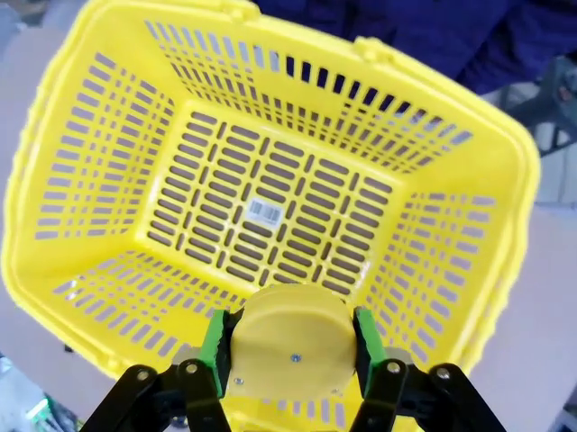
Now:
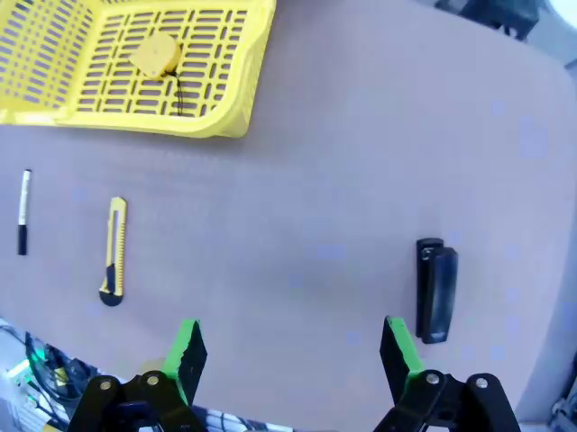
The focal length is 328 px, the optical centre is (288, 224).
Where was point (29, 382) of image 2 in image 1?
[46, 420]
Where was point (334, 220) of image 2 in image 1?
hidden
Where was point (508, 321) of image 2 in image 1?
out of view
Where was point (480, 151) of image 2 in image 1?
[523, 353]
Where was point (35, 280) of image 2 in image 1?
[85, 376]
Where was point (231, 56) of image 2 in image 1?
[347, 235]
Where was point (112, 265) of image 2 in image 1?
hidden
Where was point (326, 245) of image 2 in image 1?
hidden
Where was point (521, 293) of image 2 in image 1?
out of view
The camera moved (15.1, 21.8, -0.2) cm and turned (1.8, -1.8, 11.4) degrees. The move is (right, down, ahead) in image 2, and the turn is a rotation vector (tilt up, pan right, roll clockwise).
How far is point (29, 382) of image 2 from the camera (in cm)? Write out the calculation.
Same point in image 1: (46, 420)
Lens distortion: too large to triangulate
Depth by eye ≈ 52.7 cm
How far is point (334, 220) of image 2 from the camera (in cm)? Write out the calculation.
Same point in image 1: hidden, so can't triangulate
Depth by eye ≈ 36.8 cm
